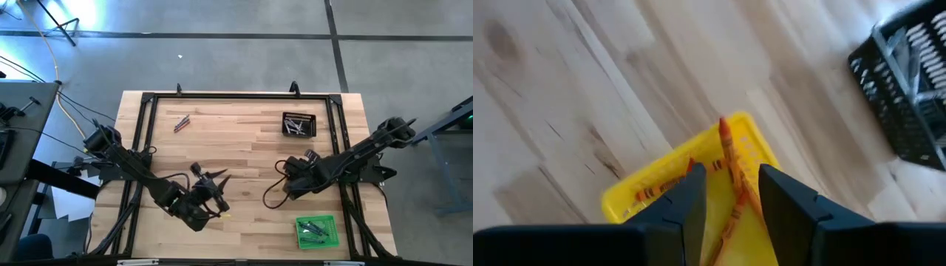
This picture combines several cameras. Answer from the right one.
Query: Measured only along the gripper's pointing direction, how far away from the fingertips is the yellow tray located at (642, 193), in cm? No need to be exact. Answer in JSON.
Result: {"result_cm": 7}
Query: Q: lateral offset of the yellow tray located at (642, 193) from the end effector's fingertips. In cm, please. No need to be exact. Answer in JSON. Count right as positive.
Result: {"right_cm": -7}
